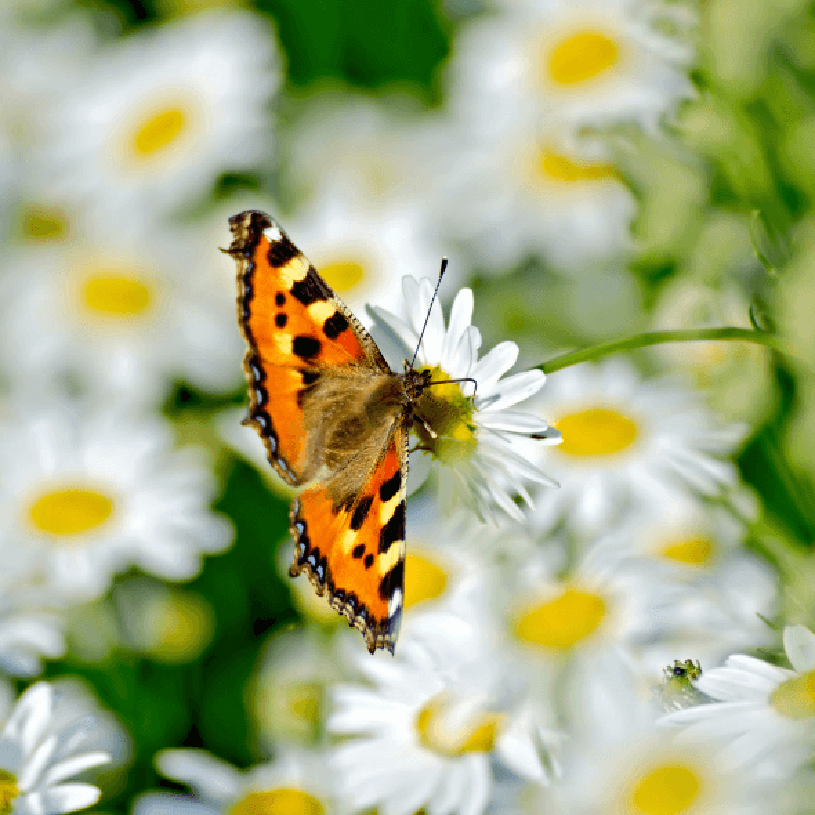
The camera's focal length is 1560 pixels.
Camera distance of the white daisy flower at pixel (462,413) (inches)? Close to 6.3 inches.
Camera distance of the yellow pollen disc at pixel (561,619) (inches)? Close to 7.0 inches.
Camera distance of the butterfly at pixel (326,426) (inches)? Close to 7.0 inches.
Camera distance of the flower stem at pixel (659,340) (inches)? Close to 5.8 inches.
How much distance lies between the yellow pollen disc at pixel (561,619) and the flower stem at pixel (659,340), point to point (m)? I'd say 0.044 metres.
